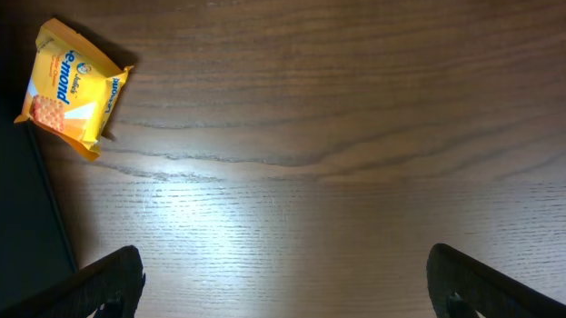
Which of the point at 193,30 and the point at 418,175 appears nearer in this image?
the point at 193,30

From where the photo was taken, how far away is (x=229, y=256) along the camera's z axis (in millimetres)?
276

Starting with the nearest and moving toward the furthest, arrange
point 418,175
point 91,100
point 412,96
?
1. point 91,100
2. point 412,96
3. point 418,175

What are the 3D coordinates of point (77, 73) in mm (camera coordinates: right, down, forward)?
(-137, -57, 193)

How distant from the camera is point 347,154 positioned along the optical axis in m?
0.238

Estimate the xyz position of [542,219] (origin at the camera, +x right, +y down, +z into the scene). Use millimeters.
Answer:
(227, 53, 258)

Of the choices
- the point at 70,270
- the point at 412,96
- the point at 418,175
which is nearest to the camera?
the point at 412,96

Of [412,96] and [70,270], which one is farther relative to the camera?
[70,270]

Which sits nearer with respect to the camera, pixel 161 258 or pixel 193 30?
pixel 193 30

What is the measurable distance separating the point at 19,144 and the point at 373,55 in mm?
273

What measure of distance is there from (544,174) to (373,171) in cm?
14.0

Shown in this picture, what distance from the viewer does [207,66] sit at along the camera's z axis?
21.5 centimetres

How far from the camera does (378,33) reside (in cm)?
20.5

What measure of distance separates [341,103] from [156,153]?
0.501ft

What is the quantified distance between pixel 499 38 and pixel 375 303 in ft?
0.828

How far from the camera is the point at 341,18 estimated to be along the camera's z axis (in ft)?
0.662

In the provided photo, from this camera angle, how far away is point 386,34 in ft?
0.673

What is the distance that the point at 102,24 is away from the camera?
0.672 ft

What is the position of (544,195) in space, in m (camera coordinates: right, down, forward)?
(0.221, 0.031, 0.249)

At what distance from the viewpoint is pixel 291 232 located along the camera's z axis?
0.871 ft

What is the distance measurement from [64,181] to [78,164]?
2.2 centimetres

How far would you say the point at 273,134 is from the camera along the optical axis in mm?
233

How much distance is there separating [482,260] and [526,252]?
0.126ft
